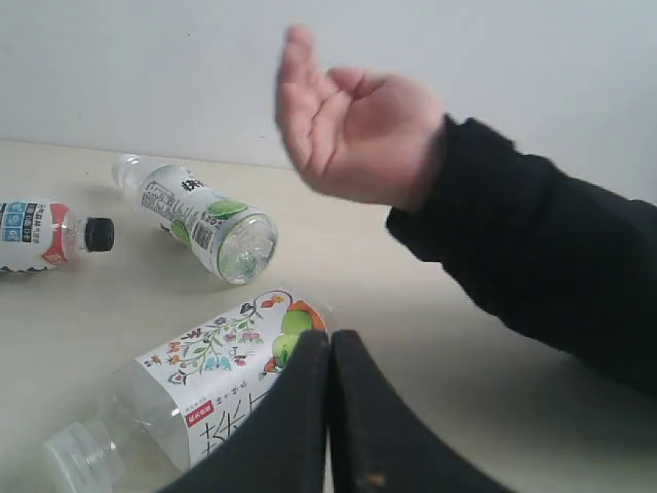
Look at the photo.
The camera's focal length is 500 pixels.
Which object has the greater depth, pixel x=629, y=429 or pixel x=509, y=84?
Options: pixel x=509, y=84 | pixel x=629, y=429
pixel x=509, y=84
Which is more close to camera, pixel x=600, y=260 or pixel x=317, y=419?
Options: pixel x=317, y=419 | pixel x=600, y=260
pixel x=317, y=419
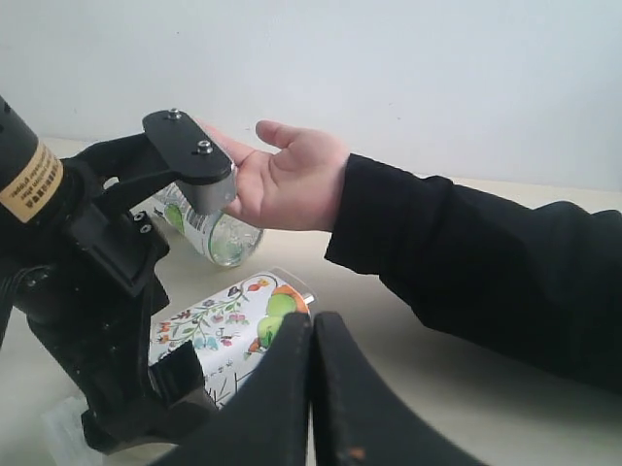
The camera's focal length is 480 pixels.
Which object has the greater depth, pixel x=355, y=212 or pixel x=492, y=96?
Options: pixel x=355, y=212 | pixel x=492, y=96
pixel x=492, y=96
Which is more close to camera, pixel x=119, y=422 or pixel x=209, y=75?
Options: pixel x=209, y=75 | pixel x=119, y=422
pixel x=119, y=422
